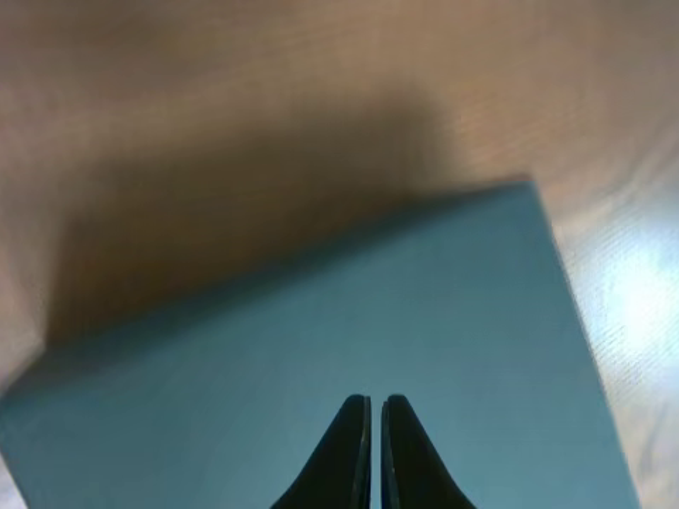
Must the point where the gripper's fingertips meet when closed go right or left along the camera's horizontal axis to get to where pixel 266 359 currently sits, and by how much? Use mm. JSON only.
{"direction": "left", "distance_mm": 29}

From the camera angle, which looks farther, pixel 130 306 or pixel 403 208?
pixel 403 208

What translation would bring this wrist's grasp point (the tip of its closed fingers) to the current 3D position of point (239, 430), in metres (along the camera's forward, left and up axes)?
(0.047, 0.036, -0.020)

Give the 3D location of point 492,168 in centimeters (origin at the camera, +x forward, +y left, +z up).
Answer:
(28.4, -9.7, 5.4)

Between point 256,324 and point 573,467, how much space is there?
0.514 feet

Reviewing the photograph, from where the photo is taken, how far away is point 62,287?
0.656ft

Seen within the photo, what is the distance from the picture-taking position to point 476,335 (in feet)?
0.575

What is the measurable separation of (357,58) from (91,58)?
12.4 centimetres

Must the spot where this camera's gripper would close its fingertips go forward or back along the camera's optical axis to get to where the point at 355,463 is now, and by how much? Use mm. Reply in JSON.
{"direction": "back", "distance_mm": 29}

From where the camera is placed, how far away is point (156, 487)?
5.27 inches

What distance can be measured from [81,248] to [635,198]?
36.9cm

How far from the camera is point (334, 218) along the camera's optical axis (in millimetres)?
245

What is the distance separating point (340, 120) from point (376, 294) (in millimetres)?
120

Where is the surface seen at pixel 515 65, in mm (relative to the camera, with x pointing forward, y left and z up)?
(287, -113, 122)

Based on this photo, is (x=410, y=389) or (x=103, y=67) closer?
(x=410, y=389)

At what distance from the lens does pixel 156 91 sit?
0.688ft

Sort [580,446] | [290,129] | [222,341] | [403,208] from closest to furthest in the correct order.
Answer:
[222,341] → [580,446] → [290,129] → [403,208]

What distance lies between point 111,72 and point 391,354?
0.167m

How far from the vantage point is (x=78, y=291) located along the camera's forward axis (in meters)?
0.202

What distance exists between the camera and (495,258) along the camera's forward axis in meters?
0.178

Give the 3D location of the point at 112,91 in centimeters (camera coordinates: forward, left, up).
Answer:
(20.3, 9.7, 7.0)

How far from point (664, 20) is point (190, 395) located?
1.409 ft

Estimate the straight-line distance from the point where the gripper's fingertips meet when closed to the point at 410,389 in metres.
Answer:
0.074

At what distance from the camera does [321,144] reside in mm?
240

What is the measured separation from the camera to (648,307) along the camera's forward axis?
1.157ft

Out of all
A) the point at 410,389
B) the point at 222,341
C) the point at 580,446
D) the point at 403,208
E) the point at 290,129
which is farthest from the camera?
the point at 403,208
